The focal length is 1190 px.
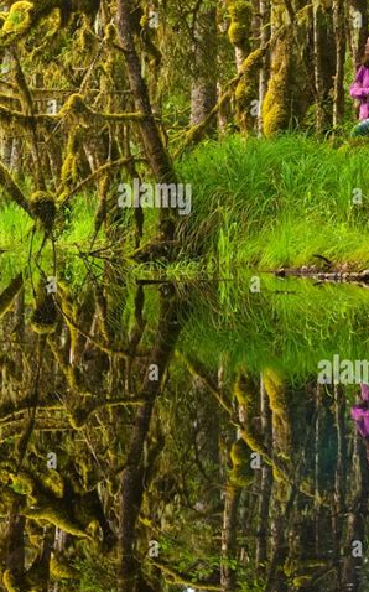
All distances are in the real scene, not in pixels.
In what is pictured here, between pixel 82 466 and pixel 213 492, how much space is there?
0.79 meters

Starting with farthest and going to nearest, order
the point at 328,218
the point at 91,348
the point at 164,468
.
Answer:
the point at 328,218 > the point at 91,348 > the point at 164,468

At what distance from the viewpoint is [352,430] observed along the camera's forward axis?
18.5 ft

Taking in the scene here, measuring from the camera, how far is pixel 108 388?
6947mm

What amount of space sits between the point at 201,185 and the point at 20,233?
167 inches

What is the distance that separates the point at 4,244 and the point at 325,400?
1159cm

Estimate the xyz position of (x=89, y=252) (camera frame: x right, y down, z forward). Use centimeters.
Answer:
(-118, -55, 1483)

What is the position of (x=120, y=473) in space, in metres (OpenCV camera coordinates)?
(-0.27, 0.74, 5.04)

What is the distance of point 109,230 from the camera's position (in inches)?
577

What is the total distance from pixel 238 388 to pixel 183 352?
4.48 feet

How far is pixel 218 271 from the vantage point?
44.0 feet

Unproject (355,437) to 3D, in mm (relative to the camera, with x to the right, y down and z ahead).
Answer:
(773, 638, 5445)

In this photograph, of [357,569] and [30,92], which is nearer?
[357,569]

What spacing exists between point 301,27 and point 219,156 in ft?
15.7

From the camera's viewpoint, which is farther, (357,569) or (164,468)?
(164,468)

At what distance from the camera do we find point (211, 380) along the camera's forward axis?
703 cm

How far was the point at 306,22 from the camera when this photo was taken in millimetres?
18002

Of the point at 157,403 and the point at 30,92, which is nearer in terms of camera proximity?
the point at 157,403

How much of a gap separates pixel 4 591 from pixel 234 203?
10.2m

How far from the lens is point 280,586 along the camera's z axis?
3691 millimetres

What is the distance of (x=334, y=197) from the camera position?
13833 millimetres

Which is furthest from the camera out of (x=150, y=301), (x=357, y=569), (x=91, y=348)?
(x=150, y=301)

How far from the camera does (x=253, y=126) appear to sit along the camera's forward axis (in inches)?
679
